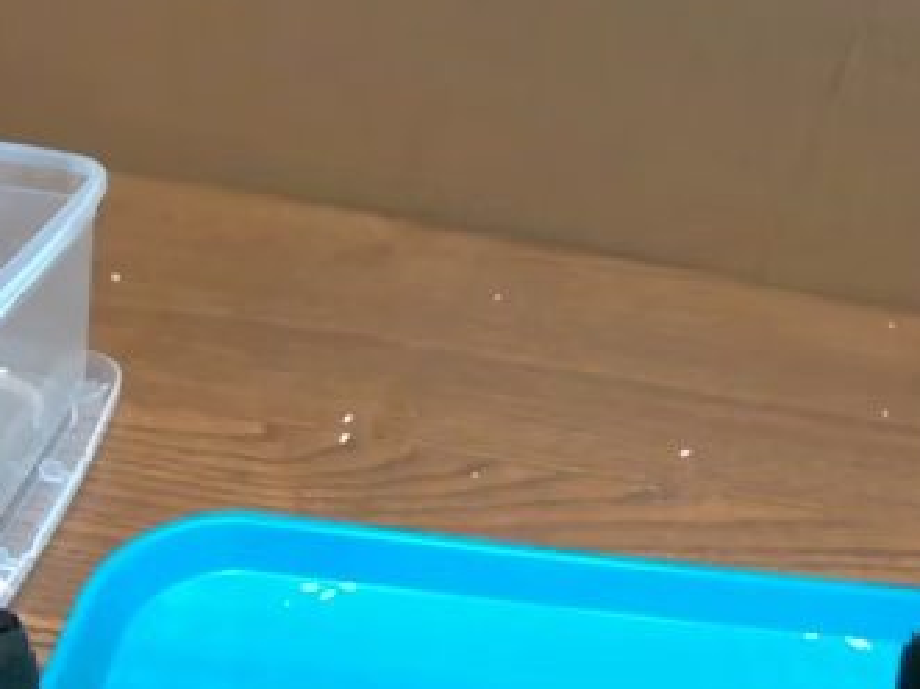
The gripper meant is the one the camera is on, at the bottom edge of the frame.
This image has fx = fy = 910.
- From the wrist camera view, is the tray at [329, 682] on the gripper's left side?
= yes
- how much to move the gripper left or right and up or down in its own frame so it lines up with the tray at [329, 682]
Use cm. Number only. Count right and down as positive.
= [-4.4, 15.0]
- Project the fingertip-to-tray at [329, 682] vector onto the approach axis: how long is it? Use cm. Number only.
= 13.9
